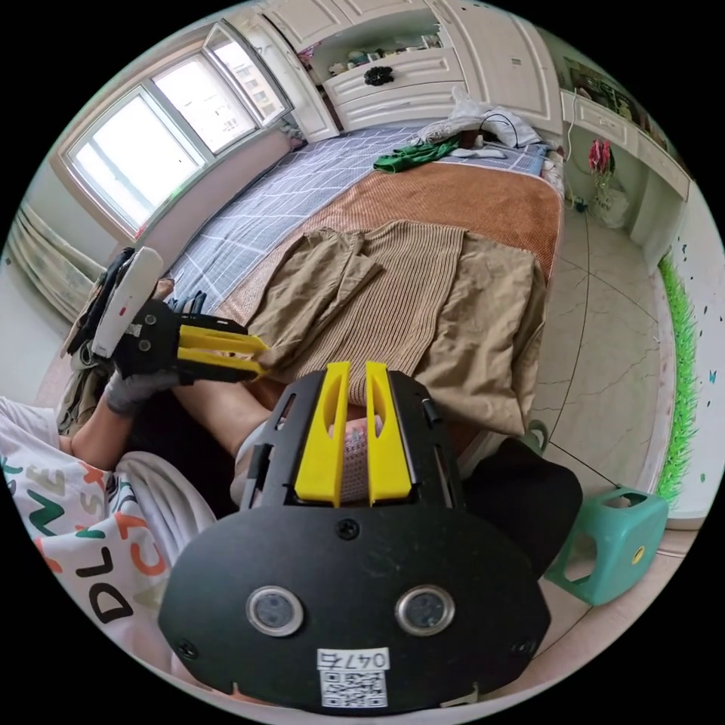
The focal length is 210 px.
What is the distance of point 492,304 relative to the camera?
234 millimetres

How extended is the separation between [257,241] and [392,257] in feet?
1.784

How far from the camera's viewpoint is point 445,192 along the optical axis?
0.391 metres

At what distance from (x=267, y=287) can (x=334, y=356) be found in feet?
0.870

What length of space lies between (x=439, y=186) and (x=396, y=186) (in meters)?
0.124

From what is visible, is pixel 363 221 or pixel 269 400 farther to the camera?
pixel 363 221

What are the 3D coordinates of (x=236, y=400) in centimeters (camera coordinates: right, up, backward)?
(-18.4, -4.9, -26.9)

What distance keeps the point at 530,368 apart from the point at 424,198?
464 mm

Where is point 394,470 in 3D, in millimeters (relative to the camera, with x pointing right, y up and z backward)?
(10, -34, -65)

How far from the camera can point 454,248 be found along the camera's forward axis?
0.285 meters

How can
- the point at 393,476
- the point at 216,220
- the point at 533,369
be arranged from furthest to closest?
the point at 216,220, the point at 533,369, the point at 393,476

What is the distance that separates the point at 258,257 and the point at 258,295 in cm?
21.3

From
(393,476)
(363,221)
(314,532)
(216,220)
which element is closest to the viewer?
(314,532)

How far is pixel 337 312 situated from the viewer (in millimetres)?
309

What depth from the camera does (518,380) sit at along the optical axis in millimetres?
194

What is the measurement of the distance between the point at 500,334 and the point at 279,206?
956mm

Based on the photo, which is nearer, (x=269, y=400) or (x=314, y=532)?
(x=314, y=532)

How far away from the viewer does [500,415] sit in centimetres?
17.3

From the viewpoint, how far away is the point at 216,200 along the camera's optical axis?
113.6 cm

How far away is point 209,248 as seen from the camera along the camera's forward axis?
2.713 feet

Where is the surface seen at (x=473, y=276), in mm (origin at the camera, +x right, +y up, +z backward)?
(153, 128, -262)

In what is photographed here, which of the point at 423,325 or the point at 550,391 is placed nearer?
the point at 423,325

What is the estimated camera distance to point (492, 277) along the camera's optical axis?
25.2 centimetres
